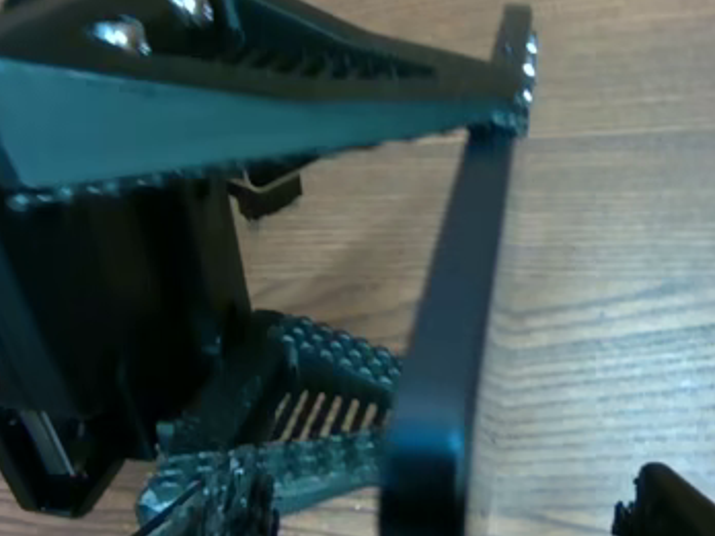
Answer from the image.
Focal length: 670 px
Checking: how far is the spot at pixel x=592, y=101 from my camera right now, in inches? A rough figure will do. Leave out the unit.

15

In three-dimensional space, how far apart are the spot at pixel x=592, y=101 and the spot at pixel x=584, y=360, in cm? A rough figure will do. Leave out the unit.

16

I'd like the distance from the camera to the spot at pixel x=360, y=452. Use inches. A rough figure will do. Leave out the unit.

6

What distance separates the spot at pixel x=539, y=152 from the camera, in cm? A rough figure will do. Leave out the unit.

39

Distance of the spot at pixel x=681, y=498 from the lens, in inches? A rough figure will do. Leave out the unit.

3

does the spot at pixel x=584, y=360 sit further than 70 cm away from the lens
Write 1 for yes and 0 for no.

0

